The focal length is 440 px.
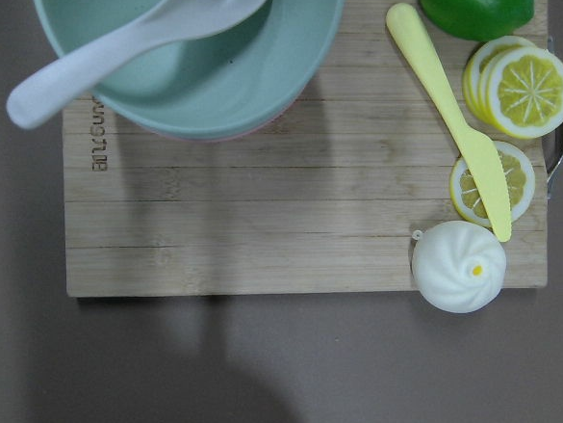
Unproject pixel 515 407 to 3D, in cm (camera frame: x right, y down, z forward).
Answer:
(17.3, 14.5, 32.8)

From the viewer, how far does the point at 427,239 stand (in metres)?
0.290

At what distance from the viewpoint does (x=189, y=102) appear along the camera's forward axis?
0.779ft

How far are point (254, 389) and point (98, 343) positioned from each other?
0.115 metres

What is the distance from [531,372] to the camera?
1.077ft

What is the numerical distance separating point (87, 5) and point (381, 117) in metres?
0.189

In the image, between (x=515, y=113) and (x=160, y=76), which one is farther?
(x=515, y=113)

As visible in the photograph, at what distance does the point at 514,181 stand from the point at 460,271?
8.3 cm

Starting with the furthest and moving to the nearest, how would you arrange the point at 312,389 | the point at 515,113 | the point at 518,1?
the point at 312,389
the point at 515,113
the point at 518,1

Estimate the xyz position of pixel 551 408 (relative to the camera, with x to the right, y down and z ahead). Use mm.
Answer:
(201, 146, 330)

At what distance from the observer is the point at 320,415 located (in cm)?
32.0

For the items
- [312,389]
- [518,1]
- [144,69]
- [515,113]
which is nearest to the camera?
[144,69]

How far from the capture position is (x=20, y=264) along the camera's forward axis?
0.304 m

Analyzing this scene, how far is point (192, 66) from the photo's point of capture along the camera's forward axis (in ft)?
0.810

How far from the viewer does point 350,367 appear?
1.051 feet

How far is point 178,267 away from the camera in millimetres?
299

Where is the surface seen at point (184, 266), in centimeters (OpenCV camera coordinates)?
(-6.6, 3.7, 29.9)

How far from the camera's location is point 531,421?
1.080 feet

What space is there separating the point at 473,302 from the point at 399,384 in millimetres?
89

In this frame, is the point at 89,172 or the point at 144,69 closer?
the point at 144,69

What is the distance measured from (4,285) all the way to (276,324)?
192 millimetres

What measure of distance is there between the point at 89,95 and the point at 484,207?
276 mm

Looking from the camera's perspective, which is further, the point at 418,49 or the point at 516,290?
the point at 516,290
